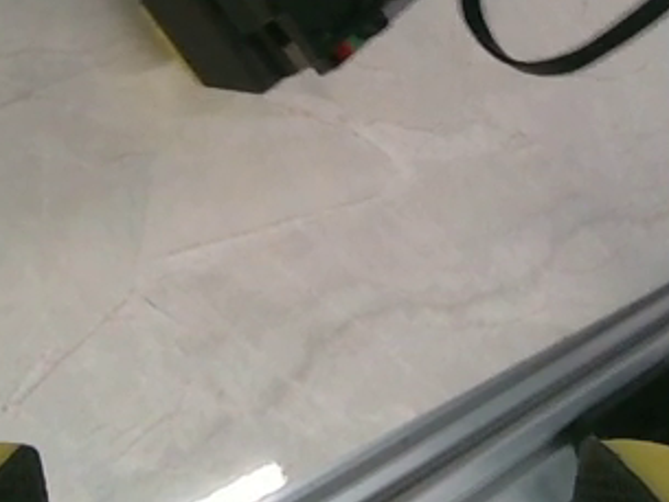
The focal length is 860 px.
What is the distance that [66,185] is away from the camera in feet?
0.951

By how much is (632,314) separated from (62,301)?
0.960 ft

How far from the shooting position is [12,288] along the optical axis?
0.905 ft

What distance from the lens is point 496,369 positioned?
1.282 feet

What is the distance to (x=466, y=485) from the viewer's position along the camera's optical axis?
37.2cm

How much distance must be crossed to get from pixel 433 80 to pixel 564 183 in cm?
9.2

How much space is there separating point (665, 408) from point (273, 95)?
24.9cm

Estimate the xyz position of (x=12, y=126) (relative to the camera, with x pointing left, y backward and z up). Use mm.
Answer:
(108, -281, 42)

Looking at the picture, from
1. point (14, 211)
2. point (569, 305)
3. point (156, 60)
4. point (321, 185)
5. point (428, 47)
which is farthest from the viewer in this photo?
point (569, 305)

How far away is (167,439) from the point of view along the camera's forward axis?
11.82 inches

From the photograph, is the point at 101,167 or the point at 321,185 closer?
the point at 101,167

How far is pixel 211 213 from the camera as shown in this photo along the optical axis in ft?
1.049

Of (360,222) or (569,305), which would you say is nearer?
(360,222)

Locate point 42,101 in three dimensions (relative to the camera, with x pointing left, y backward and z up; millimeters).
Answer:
(100, -288, 51)

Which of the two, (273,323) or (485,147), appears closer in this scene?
(273,323)

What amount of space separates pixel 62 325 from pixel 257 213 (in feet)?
0.281

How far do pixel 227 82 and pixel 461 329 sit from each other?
0.157m

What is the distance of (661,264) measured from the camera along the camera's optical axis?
0.468 metres

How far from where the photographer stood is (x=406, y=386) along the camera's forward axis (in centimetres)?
36.1

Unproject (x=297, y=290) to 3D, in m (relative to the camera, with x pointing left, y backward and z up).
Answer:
(0.015, -0.337, -0.015)

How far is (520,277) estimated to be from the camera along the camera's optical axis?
1.334 feet

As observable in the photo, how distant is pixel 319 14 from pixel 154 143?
0.099 m

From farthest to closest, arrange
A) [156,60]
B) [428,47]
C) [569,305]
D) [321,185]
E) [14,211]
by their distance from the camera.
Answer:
1. [569,305]
2. [428,47]
3. [321,185]
4. [156,60]
5. [14,211]
